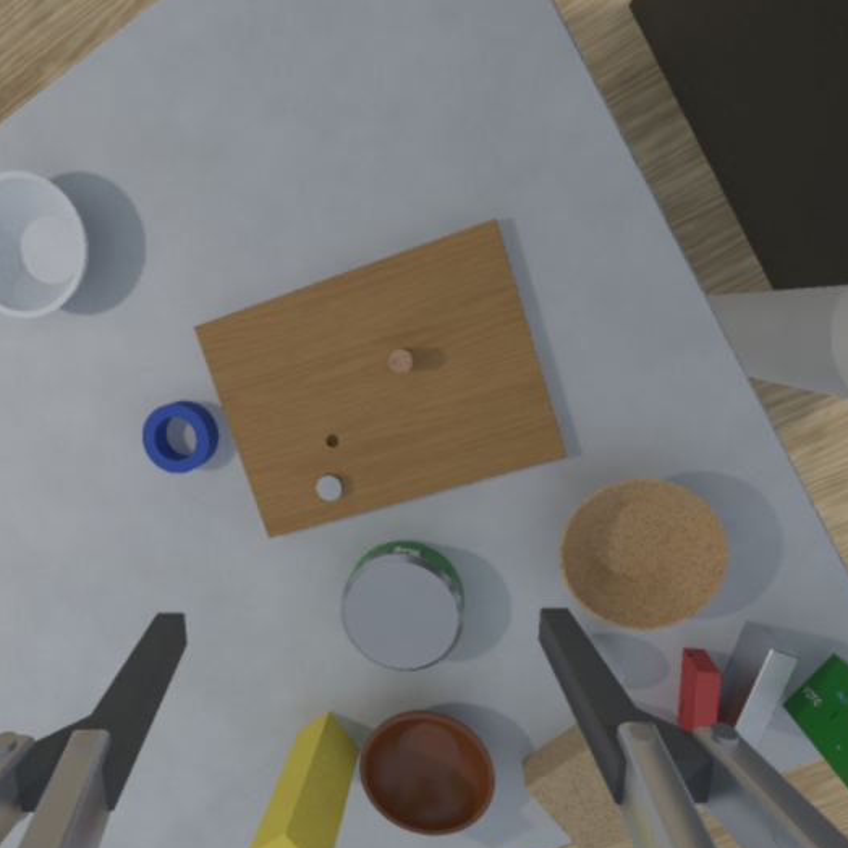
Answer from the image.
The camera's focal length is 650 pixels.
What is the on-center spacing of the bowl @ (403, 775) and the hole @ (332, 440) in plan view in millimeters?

247

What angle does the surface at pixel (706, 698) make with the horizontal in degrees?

1

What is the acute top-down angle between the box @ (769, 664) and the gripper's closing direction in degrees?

74

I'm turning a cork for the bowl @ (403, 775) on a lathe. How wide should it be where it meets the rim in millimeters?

89

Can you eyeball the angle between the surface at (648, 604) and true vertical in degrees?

37

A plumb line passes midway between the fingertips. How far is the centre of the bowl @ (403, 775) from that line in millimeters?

244

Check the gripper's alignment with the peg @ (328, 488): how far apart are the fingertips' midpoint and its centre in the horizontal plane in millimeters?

80

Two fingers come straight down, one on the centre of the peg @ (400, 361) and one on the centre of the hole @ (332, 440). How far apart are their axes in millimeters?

76

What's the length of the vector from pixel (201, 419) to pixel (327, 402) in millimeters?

91

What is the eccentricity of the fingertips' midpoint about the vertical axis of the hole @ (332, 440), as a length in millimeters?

68

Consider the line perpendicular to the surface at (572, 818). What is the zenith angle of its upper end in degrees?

0

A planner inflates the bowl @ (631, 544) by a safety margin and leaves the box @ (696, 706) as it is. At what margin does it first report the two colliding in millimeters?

38

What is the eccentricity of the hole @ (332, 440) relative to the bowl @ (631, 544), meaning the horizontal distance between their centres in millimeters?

211

